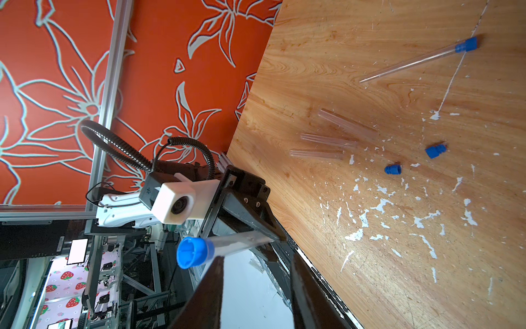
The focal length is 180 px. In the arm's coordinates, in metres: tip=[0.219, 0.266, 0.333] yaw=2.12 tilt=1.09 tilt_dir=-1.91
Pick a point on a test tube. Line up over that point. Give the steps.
Test tube: pixel (329, 141)
Going straight down, the gripper lands at: (414, 236)
Offset right in the picture ≈ -0.117 m
Offset up in the picture ≈ 0.186 m
Picture right, in the arm's axes = (cos(yaw), sin(yaw)) = (cos(2.12), sin(2.12)) = (-0.522, 0.853)
Picture up, in the arm's axes = (-sin(yaw), cos(yaw)) = (-0.853, -0.522)
Move = offset right × picture right + offset up × picture up = -0.117 × (-0.522, 0.853) + 0.186 × (-0.853, -0.522) = (-0.098, -0.197) m
Target = tip + move = (0.219, 0.266) + (-0.098, -0.197) = (0.121, 0.069) m
Length of the move = √((-0.098)² + (-0.197)²) = 0.220 m
Lined up already (within 0.02 m)? 0.220 ≥ 0.02, so no
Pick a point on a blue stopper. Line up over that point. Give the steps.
Blue stopper: pixel (393, 169)
Going straight down, the gripper lands at: (414, 236)
Offset right in the picture ≈ -0.005 m
Offset up in the picture ≈ 0.099 m
Picture right, in the arm's axes = (cos(yaw), sin(yaw)) = (cos(2.12), sin(2.12)) = (-0.522, 0.853)
Picture up, in the arm's axes = (-sin(yaw), cos(yaw)) = (-0.853, -0.522)
Move = offset right × picture right + offset up × picture up = -0.005 × (-0.522, 0.853) + 0.099 × (-0.853, -0.522) = (-0.082, -0.056) m
Target = tip + move = (0.219, 0.266) + (-0.082, -0.056) = (0.137, 0.210) m
Length of the move = √((-0.082)² + (-0.056)²) = 0.099 m
Lined up already (within 0.02 m)? 0.099 ≥ 0.02, so no
